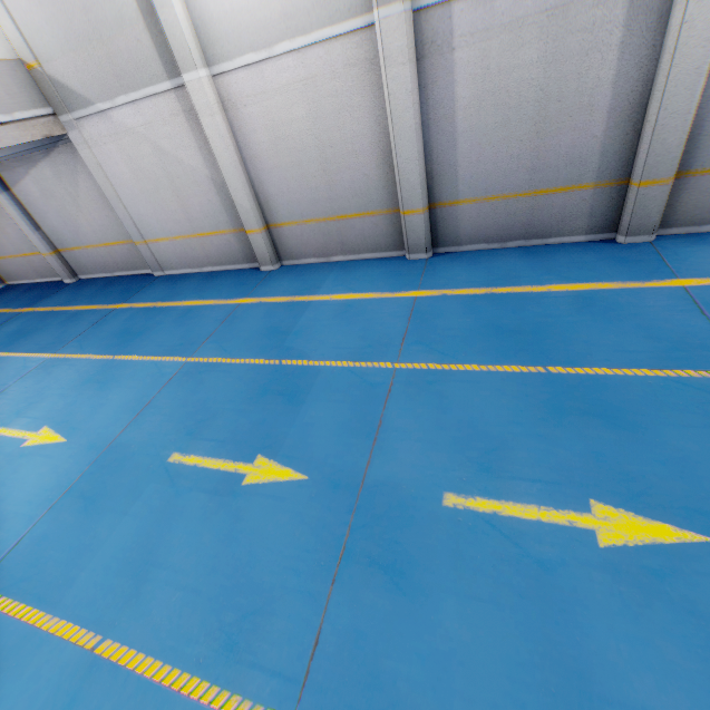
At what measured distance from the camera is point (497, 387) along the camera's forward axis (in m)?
4.58

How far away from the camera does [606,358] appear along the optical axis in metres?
4.56

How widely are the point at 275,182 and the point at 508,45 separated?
488 cm

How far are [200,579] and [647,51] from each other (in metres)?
8.86

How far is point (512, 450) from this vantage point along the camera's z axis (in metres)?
3.85

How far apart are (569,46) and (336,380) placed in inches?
239

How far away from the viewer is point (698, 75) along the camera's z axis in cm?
497

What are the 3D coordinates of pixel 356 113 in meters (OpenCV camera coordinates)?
(0.02, -4.49, 6.62)

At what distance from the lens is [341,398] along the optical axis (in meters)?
5.04

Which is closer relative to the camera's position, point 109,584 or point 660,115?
point 109,584

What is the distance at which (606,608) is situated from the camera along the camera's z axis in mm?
2692

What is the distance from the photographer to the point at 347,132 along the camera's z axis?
6.87 m

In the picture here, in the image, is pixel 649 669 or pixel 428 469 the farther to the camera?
pixel 428 469

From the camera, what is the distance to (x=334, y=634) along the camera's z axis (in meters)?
2.93

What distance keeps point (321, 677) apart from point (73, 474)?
4.42 metres

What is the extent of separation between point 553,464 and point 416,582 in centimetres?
181

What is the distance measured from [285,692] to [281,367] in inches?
159

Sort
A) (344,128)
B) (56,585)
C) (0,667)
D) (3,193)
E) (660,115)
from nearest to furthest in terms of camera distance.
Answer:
(0,667), (56,585), (660,115), (344,128), (3,193)

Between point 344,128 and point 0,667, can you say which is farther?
point 344,128

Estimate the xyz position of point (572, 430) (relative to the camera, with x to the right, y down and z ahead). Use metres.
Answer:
(2.37, 0.83, 3.89)

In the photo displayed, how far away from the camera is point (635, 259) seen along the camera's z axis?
6.12 m

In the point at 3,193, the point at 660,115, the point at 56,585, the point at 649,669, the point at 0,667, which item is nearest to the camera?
the point at 649,669

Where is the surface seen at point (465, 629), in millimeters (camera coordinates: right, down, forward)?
(860, 2134, 2777)
